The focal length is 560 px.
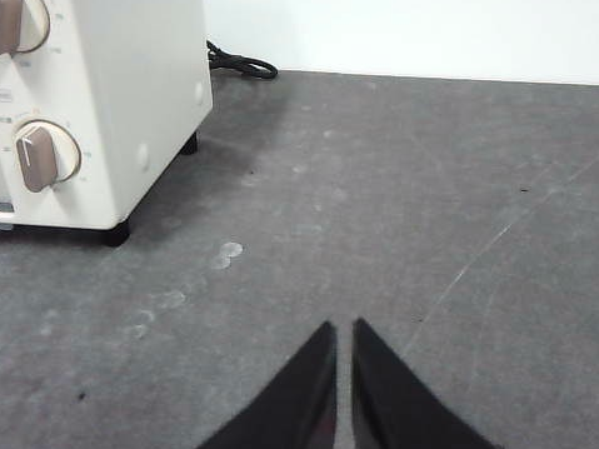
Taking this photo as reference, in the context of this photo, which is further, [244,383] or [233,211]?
[233,211]

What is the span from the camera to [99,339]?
311 millimetres

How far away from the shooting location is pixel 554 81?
670 mm

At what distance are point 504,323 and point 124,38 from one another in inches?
10.85

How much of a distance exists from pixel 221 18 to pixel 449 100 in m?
0.292

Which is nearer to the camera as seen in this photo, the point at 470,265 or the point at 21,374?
the point at 21,374

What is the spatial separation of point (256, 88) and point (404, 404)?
602 mm

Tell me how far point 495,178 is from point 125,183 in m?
0.293

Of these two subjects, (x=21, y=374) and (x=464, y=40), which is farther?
(x=464, y=40)

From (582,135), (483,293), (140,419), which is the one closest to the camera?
(140,419)

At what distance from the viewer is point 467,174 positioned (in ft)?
1.544

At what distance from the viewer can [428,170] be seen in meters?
0.475

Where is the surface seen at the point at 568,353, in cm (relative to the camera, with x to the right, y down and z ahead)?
(14.3, 6.9, 29.4)

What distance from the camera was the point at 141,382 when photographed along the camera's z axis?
285 mm

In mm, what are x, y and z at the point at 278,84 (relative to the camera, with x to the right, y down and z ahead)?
(-25, -166, 663)

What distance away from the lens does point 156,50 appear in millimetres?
385

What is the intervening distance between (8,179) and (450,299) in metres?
0.269

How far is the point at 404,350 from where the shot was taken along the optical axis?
0.980ft

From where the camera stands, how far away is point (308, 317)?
12.69 inches

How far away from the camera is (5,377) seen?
290mm

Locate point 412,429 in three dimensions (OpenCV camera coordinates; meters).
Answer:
(0.016, 0.028, 0.078)

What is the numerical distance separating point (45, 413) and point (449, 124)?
1.441ft

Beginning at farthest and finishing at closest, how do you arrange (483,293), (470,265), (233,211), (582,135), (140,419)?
(582,135) → (233,211) → (470,265) → (483,293) → (140,419)
